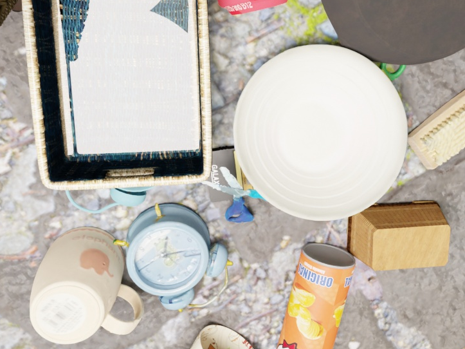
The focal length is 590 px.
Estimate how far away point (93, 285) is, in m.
0.54
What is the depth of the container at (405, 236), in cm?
67.1
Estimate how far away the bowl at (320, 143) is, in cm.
61.0
